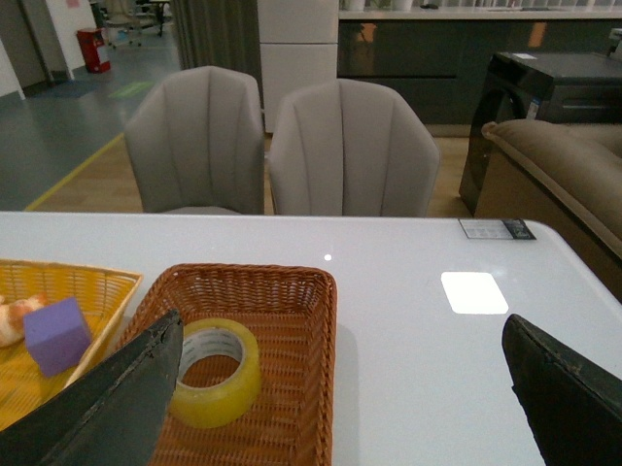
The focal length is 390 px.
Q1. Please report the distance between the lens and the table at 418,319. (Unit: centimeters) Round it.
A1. 58 centimeters.

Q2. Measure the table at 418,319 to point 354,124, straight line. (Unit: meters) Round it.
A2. 0.61 meters.

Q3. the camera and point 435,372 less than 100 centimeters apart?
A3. Yes.

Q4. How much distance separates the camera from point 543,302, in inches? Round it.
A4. 25 inches.

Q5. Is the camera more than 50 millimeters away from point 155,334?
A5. Yes.

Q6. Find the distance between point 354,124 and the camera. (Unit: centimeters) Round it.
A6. 101 centimeters.

